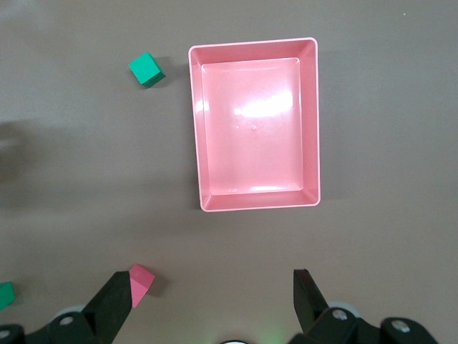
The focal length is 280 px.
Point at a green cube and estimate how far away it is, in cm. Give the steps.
Pixel: (145, 68)
Opposite edges: (136, 77), (157, 63)
Size in pixels = √((157 − 136)² + (77 − 63)²) = 25 px
True size ≈ 5.2 cm
Distance from the camera = focal length × true size / size in pixels = 280 × 5.2 / 25 = 58.2 cm
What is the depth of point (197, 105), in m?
0.572
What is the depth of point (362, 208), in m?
0.648
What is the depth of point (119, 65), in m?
0.610
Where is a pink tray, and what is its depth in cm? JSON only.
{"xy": [255, 89], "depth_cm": 61.2}
